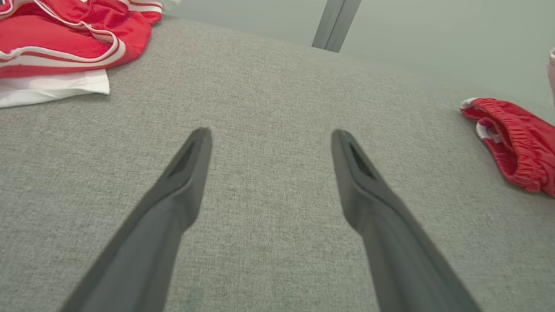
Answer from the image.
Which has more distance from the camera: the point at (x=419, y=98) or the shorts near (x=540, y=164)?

The point at (x=419, y=98)

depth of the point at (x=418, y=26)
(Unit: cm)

72.2 cm

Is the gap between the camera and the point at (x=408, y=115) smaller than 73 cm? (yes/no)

Yes

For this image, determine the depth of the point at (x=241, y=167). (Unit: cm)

22.1 cm

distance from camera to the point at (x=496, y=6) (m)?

0.692 m

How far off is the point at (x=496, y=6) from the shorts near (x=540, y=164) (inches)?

24.6 in

